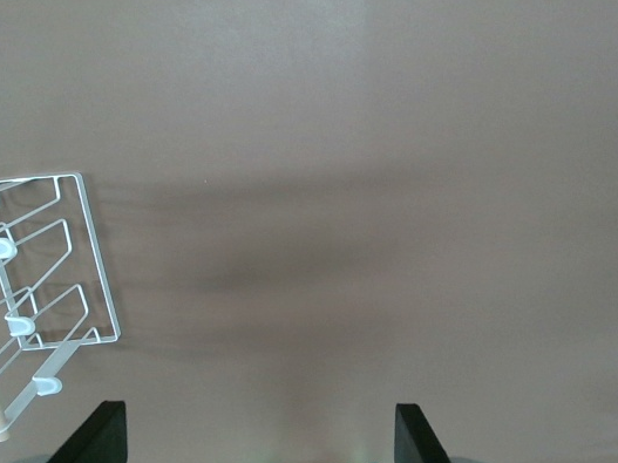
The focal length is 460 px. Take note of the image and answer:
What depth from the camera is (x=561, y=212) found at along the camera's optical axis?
58.9 cm

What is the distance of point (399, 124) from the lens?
542 millimetres

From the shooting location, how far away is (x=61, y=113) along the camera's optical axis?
1.694ft

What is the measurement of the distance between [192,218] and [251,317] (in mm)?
155

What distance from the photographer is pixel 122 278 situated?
58.4 cm

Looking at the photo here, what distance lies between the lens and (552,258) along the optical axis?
0.608 metres

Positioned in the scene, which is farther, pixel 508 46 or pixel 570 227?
pixel 570 227

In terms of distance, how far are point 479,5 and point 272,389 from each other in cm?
55.3

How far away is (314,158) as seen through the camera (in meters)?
0.549

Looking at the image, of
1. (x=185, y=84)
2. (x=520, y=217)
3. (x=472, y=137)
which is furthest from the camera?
(x=520, y=217)

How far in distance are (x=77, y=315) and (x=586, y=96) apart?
0.695 m

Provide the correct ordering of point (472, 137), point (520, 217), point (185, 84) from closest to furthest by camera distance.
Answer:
point (185, 84)
point (472, 137)
point (520, 217)

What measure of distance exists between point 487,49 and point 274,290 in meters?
0.384

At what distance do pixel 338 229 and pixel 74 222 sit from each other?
0.332 m

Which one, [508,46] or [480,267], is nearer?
[508,46]

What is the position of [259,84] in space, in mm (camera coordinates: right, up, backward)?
(-57, 167, -520)

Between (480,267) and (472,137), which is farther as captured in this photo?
(480,267)

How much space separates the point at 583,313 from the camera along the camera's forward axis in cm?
63.7

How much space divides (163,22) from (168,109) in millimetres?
92

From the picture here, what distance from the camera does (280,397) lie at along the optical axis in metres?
0.655

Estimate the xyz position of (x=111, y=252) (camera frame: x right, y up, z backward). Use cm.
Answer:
(-25.3, -2.7, -57.2)

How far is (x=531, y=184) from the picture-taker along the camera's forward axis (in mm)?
575

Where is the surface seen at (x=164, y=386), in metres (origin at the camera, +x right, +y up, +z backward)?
(-0.207, -0.222, -0.638)
